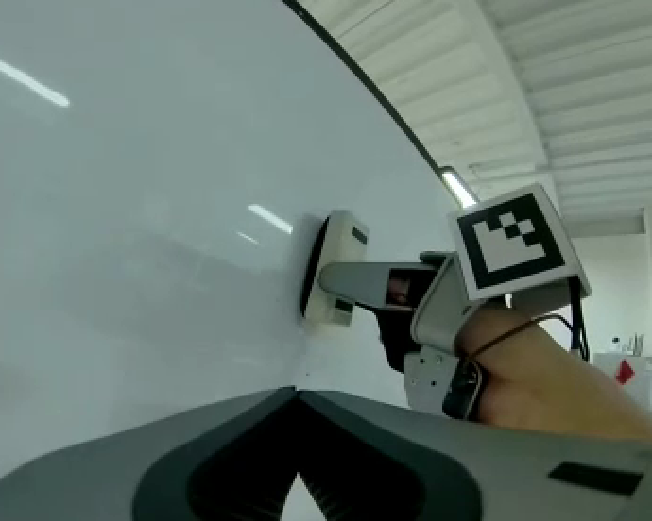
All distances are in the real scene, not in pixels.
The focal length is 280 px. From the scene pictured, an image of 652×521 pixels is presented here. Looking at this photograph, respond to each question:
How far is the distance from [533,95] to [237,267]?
2173 mm

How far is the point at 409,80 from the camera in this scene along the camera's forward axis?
165.8 cm

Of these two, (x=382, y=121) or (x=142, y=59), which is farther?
(x=382, y=121)

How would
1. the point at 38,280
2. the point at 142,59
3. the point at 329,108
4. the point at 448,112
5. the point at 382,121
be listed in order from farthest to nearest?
the point at 448,112 → the point at 382,121 → the point at 329,108 → the point at 142,59 → the point at 38,280

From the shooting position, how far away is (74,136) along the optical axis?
0.146 meters

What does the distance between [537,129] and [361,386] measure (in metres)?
2.038

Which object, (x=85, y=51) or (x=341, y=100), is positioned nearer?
(x=85, y=51)

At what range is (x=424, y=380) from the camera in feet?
0.615

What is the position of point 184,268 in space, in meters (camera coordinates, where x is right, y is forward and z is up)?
(-0.113, 0.213, -0.008)

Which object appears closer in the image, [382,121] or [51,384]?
[51,384]

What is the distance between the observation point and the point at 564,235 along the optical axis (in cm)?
14.6

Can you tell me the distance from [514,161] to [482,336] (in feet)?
8.776

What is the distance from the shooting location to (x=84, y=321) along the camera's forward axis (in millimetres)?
160

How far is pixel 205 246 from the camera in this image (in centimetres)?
22.6

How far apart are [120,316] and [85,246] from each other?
56 millimetres

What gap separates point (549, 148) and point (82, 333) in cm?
276.0

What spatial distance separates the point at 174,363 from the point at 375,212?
0.312 m

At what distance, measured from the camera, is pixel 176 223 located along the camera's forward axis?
0.208 metres

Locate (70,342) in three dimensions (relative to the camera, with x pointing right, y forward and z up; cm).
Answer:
(-17.5, 15.3, -6.1)

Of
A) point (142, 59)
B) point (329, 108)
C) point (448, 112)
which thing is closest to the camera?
point (142, 59)

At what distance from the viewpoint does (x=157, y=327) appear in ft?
0.652

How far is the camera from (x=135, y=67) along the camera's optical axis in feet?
0.558

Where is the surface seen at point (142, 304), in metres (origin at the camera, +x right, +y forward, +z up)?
(-0.137, 0.190, -0.036)
